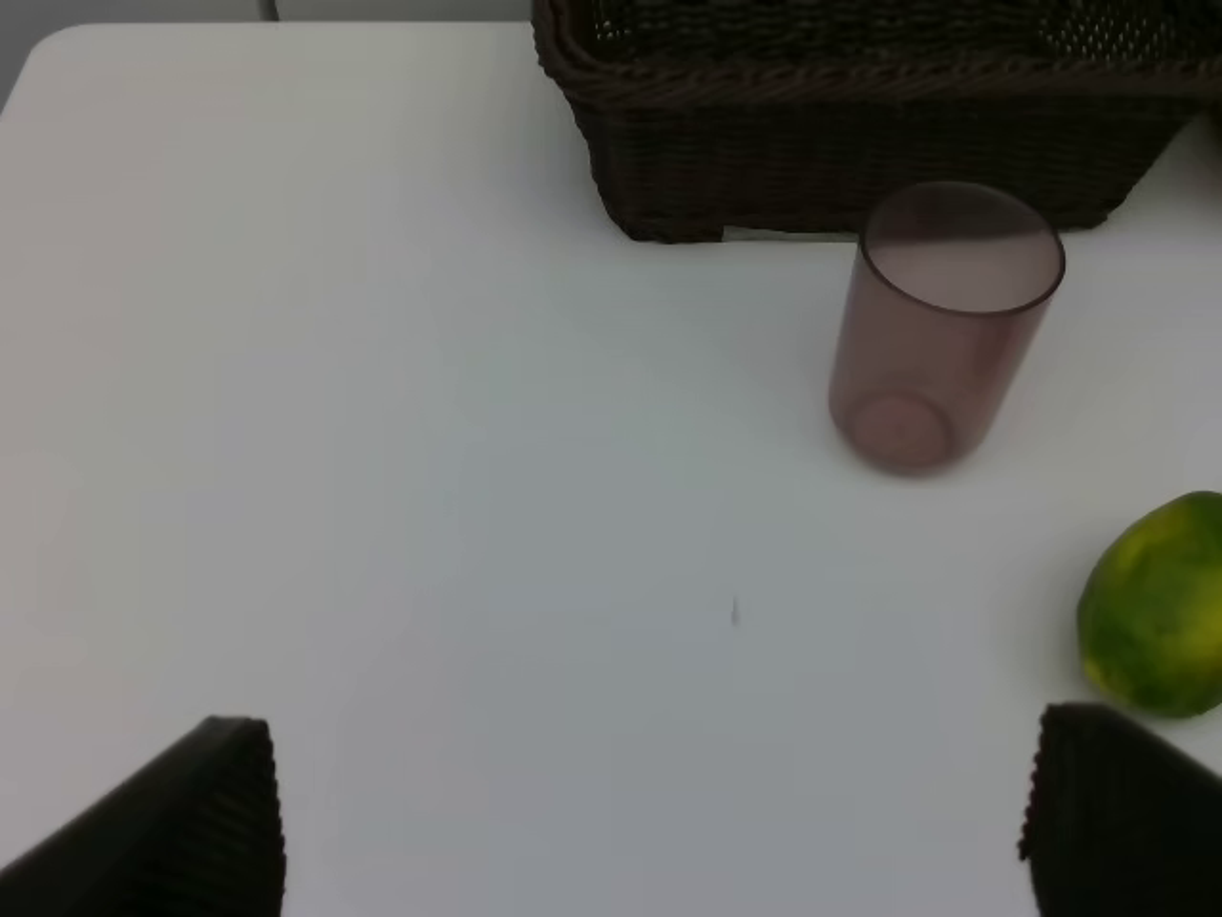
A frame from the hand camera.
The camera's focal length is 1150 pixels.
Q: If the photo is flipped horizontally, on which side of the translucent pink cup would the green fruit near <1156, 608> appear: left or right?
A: left
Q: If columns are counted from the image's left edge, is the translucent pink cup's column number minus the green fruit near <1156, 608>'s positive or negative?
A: negative
